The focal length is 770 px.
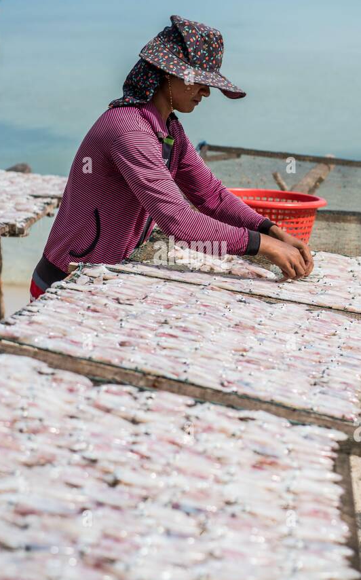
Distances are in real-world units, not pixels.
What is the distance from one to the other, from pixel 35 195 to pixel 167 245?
238 cm

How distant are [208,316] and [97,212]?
1.07 metres

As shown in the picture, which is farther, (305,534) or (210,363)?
(210,363)

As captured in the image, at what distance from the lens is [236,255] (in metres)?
4.11

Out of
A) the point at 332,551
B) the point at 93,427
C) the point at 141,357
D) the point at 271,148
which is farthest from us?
the point at 271,148

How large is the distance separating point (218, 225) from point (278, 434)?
1.51 m

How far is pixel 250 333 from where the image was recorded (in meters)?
3.03

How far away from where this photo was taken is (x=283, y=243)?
3.78 meters

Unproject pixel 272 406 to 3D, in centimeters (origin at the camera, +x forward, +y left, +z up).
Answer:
(241, -29, -36)

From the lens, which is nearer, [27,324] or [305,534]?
[305,534]

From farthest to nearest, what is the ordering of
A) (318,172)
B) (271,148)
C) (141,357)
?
(271,148) > (318,172) > (141,357)

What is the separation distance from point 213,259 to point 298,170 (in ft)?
21.8

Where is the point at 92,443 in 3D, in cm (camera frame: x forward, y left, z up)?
(217, 25, -43)

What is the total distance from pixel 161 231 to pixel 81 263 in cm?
112

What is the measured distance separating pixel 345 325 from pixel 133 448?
4.63 ft

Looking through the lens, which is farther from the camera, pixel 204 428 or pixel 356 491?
pixel 356 491

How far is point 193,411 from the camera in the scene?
2365 mm

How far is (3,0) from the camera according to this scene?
4767 centimetres

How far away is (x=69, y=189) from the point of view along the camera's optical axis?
12.9 ft

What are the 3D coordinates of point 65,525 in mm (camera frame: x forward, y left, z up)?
(1882, 279, -571)

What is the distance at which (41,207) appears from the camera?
20.3ft

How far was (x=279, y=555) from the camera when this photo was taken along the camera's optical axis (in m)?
1.86

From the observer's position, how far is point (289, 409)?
2.40 metres
